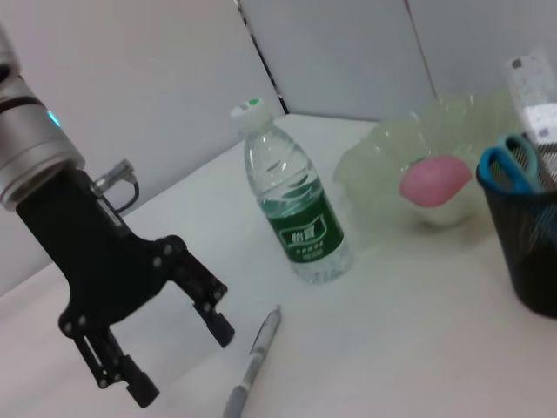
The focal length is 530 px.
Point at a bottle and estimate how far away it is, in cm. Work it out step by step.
Location: (297, 212)
Endpoints: (248, 101), (328, 281)
Size in pixels = √((328 - 248)² + (281 - 101)²) = 197 px
Actual size ≈ 18.0 cm
Distance = focal length × actual size / size in pixels = 530 × 18.0 / 197 = 48.4 cm
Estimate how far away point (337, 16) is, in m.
0.704
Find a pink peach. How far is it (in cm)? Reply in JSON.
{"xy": [434, 181], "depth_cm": 46.3}
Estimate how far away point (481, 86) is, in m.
0.569
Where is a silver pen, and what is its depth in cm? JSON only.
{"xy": [254, 359], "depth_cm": 43.4}
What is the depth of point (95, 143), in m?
0.857
